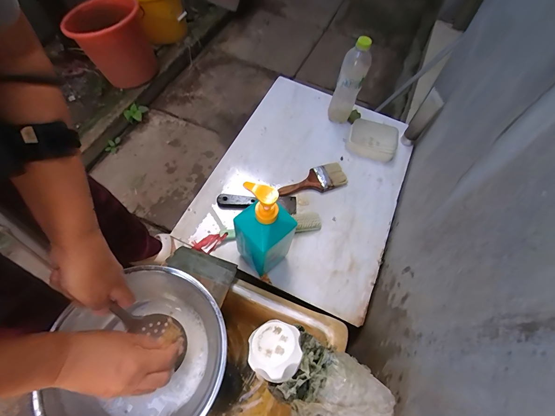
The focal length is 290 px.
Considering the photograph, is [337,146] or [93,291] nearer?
[93,291]

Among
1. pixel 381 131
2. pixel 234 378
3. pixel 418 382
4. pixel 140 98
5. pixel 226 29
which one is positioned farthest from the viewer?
pixel 226 29

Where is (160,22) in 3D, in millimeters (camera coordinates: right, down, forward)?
(-574, -914, 1402)

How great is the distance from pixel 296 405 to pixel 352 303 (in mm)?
395

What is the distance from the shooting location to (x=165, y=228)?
106.6cm

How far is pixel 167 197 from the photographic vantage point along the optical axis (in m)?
1.10

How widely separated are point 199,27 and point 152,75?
1.453 ft

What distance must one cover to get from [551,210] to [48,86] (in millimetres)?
476

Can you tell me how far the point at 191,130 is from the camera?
50.02 inches

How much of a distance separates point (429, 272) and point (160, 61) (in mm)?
1515

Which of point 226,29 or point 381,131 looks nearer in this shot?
point 381,131

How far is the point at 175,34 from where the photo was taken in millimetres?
1450

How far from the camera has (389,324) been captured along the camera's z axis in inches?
17.44

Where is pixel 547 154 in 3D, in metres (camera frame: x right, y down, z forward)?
(0.246, -0.049, 0.260)

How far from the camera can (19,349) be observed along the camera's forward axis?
0.30m

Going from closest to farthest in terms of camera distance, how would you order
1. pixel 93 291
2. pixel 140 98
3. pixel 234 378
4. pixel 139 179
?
pixel 93 291 → pixel 234 378 → pixel 139 179 → pixel 140 98

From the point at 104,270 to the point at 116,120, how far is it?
107.2 cm

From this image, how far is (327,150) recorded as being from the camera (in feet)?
2.51

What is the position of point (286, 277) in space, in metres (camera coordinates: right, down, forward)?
(0.019, 0.148, 0.611)

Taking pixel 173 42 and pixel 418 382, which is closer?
pixel 418 382

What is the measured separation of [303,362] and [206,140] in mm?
1139

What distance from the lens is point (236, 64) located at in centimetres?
149.1

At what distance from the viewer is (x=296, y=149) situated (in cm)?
75.7
